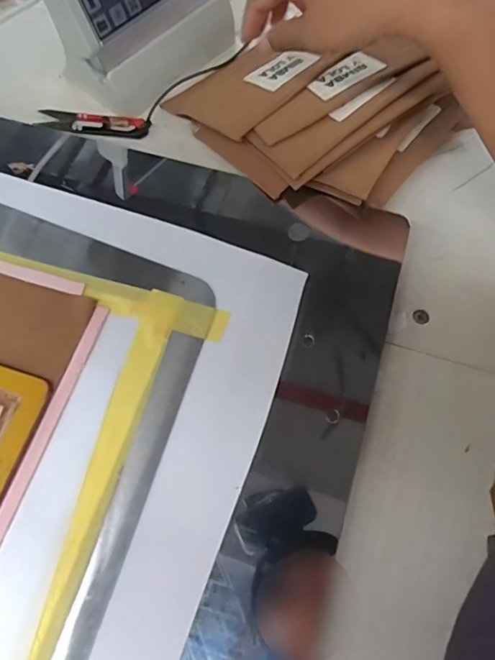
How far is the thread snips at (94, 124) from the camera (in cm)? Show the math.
Opposite edges: (42, 122), (148, 132)
Physical span ≈ 9.7 cm
Span in the image = √((148 − 42)² + (132 − 122)²) = 106 px
Focal length ≈ 490 px
Depth = focal length × physical span ÷ span in the image = 490 × 9.7 ÷ 106 = 44.8 cm
